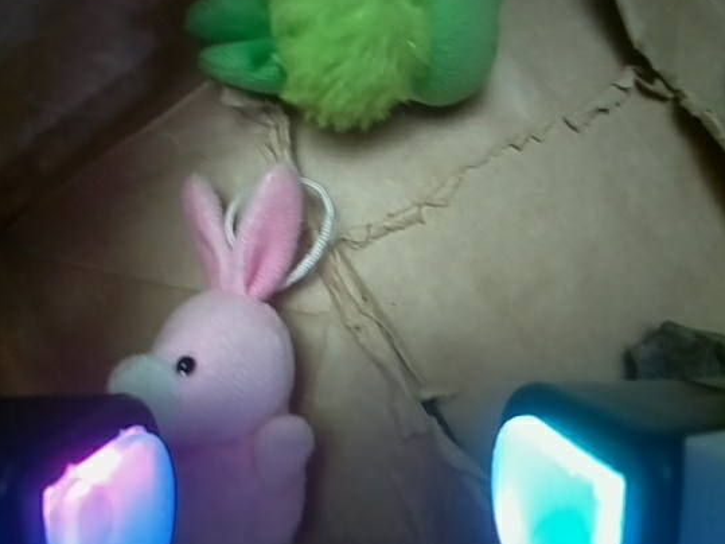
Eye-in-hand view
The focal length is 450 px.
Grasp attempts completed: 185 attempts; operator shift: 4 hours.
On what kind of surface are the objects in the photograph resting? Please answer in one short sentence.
The objects are resting on brown, creased and torn cardboard.
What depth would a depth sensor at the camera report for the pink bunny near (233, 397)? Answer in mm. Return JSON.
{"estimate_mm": 96}
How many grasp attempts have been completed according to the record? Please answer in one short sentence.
A total of 185 grasp attempts have been completed.
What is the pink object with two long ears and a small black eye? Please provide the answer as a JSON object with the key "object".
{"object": "plush bunny"}
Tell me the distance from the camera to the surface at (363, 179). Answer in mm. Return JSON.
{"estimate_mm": 129}
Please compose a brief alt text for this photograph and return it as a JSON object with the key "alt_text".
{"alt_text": "A pink plush bunny with a white cord loop lies on worn cardboard near a fuzzy green plush toy, with two glowing gripper fingers in the foreground."}
